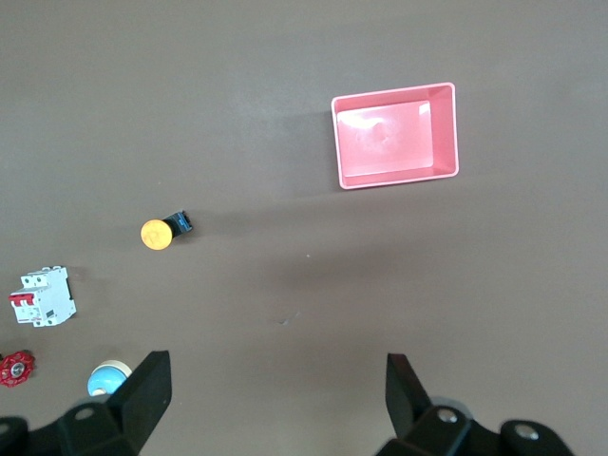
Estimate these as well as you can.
Question: please estimate depth for the yellow button seen at 156,234
I need it in inches. Answer in JSON.
Answer: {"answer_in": 18.0}

Question: Report the horizontal and vertical correction that brings the gripper in line with the yellow button seen at 156,234. I need it in inches. Answer in JSON. Positive means right and down.
Answer: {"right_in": -6.8, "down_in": -0.8}

Question: How far must I translate sideways so my jaws align with the pink box seen at 394,93 (inches)? Answer in JSON. Positive means right.
Answer: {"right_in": 4.7}

Question: How far does the TCP still need to travel forward to reach the level of the pink box seen at 394,93 (inches)? Answer in JSON.
Answer: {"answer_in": 11.7}

Question: Which way in the onboard image, up or down, gets the tool pointing at the pink box seen at 394,93? Answer in JSON.
Answer: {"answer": "up"}

